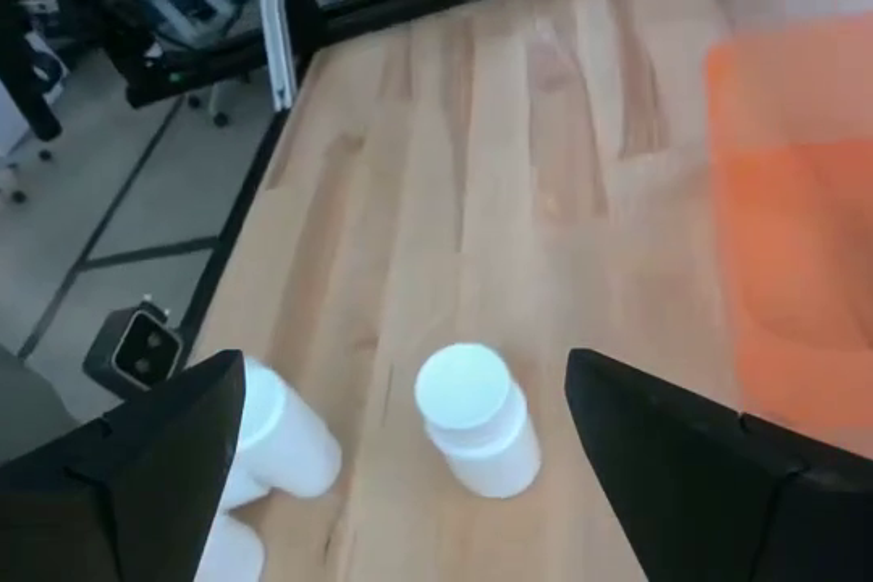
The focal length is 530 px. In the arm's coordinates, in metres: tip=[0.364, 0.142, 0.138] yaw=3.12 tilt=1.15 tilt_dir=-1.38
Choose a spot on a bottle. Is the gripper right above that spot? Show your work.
Bottle: pixel (471, 398)
Spot straight below the gripper: (549, 569)
Offset right in the picture ≈ -0.006 m
Offset up in the picture ≈ 0.043 m
Picture right, in the arm's axes = (cos(yaw), sin(yaw)) = (cos(3.12), sin(3.12)) = (-1.000, 0.022)
Picture up, in the arm's axes = (-sin(yaw), cos(yaw)) = (-0.022, -1.000)
Move = offset right * picture right + offset up * picture up = -0.006 * (-1.000, 0.022) + 0.043 * (-0.022, -1.000) = (0.005, -0.043) m
Target = tip + move = (0.364, 0.142) + (0.005, -0.043) = (0.369, 0.099) m
Length of the move = sqrt(0.005^2 + (-0.043)^2) = 0.043 m
Lined up (within 0.02 m)? 0.043 >= 0.02, so no
